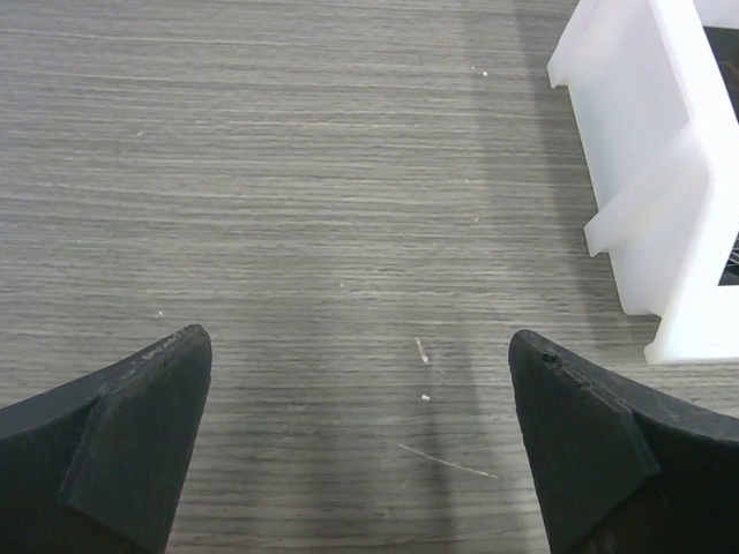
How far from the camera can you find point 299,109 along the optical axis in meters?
0.231

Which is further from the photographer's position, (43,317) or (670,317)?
(43,317)

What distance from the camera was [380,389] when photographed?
0.183 metres

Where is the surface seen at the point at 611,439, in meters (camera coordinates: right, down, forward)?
(0.043, 0.029, 0.088)

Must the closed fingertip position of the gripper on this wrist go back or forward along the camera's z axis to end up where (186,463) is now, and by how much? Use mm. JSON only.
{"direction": "back", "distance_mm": 21}

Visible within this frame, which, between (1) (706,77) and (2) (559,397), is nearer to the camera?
(2) (559,397)

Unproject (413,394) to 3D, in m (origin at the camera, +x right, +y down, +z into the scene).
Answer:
(0.016, 0.043, 0.183)

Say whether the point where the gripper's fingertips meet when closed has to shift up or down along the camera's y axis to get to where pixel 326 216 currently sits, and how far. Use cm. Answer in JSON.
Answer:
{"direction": "up", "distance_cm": 4.4}

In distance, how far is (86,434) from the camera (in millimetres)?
83

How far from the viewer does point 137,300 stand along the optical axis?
0.624 feet

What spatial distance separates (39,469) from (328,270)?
136 mm

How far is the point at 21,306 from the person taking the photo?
7.34 inches

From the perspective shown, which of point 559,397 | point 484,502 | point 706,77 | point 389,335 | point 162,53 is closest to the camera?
point 559,397

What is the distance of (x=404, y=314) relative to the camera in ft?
0.640

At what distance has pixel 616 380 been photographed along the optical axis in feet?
0.331

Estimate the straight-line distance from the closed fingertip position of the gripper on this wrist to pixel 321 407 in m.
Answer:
0.044

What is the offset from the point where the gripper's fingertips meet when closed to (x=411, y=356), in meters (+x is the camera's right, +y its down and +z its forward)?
(0.019, 0.011, 0.040)

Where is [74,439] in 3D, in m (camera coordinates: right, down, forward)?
(-0.048, 0.026, 0.079)

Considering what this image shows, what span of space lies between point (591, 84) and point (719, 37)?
0.078m

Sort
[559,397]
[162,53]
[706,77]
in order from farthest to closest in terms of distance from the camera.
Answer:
1. [162,53]
2. [706,77]
3. [559,397]

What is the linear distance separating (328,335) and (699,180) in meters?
0.131

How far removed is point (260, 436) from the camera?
0.174m

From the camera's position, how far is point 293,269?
20.0cm

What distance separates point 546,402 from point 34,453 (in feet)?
0.335

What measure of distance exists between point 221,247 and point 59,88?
0.373 feet

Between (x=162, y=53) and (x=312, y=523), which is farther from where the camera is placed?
(x=162, y=53)

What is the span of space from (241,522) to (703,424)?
0.141m
